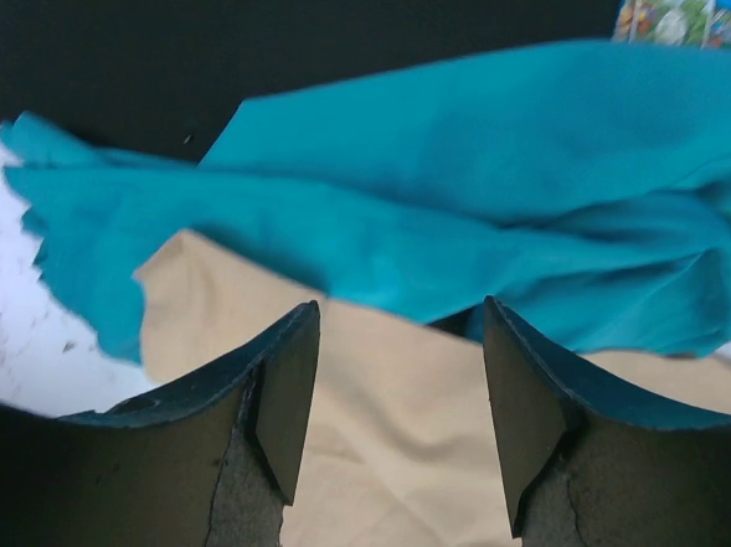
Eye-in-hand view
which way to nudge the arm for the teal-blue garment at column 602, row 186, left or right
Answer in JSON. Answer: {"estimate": "right"}
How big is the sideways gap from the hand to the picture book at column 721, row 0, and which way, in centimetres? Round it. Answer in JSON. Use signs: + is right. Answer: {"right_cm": 16}
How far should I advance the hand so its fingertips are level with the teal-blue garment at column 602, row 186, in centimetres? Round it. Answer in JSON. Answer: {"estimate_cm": 8}
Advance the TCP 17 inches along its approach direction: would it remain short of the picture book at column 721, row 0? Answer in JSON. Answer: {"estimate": false}
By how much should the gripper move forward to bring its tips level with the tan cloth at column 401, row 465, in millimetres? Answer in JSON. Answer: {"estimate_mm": 5}
